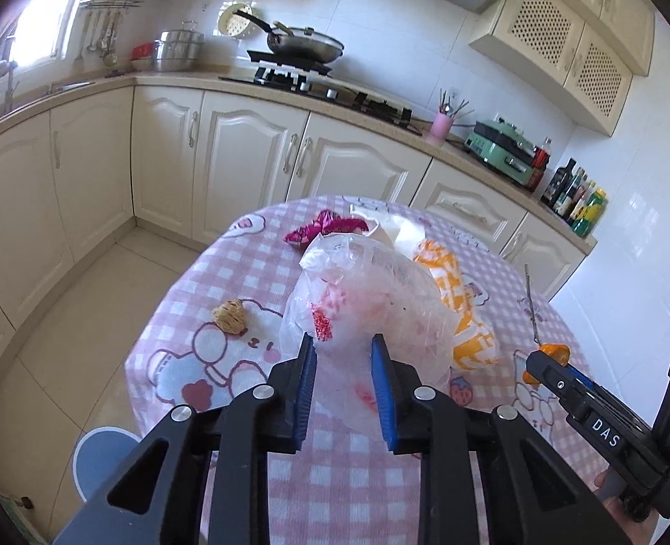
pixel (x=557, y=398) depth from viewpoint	21.9cm
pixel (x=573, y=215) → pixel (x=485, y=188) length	52.3cm
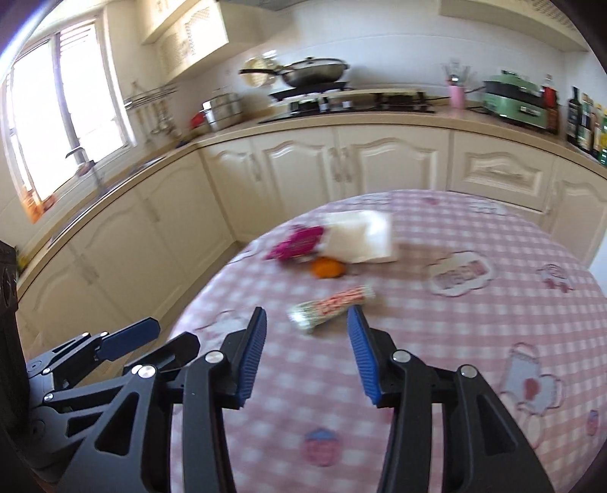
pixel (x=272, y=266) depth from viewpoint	28.5cm
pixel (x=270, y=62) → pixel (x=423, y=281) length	156.1cm
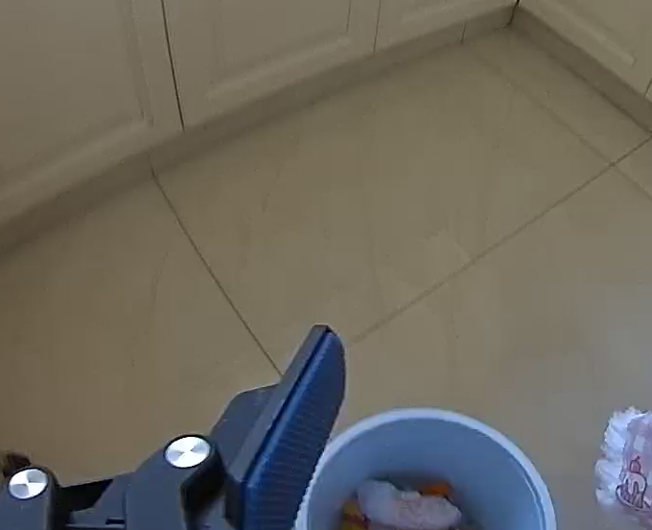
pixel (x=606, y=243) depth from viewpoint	98.9cm
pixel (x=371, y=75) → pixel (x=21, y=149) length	72.9cm
